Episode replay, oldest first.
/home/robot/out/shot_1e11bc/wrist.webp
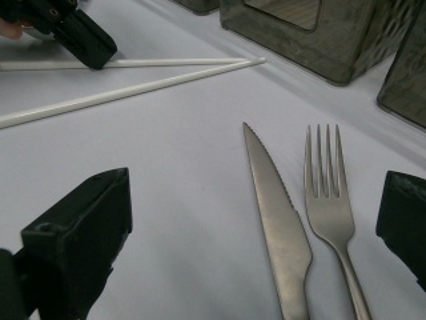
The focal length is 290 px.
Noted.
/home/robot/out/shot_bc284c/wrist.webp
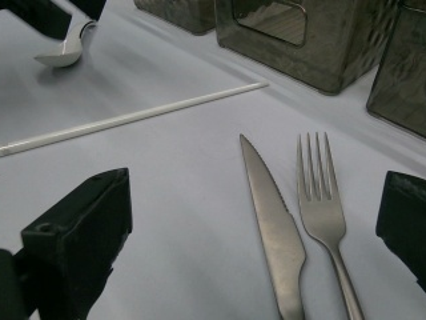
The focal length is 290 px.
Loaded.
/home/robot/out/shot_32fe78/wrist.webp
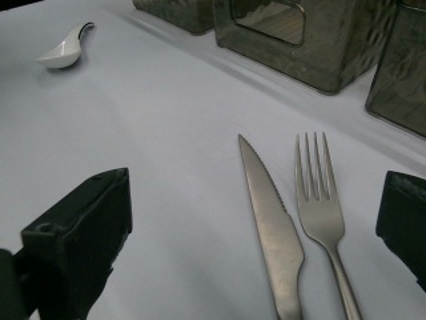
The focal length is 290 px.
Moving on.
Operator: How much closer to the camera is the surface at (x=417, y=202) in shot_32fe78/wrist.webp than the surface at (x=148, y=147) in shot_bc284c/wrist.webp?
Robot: 14.9 centimetres
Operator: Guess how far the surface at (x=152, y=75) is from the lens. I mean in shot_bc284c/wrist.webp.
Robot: 28.6 centimetres
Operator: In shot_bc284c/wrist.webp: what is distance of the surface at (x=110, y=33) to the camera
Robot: 36.3 centimetres
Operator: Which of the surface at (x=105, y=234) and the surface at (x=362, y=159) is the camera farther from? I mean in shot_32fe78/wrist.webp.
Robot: the surface at (x=362, y=159)
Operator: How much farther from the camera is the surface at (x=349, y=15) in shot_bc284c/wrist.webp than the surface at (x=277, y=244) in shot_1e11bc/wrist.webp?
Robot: 4.7 centimetres
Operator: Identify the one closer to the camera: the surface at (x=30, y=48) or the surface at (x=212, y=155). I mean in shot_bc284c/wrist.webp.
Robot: the surface at (x=212, y=155)
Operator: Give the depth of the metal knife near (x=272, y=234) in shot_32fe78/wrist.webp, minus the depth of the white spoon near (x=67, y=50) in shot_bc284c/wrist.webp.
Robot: -16.7 centimetres
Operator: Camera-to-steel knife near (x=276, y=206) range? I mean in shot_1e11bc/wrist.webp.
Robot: 15.5 centimetres
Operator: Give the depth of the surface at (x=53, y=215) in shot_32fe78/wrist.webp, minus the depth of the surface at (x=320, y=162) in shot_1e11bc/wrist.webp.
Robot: -10.0 centimetres
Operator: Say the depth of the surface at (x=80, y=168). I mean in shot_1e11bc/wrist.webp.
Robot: 18.4 centimetres
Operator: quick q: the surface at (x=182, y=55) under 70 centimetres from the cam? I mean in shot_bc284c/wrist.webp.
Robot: yes
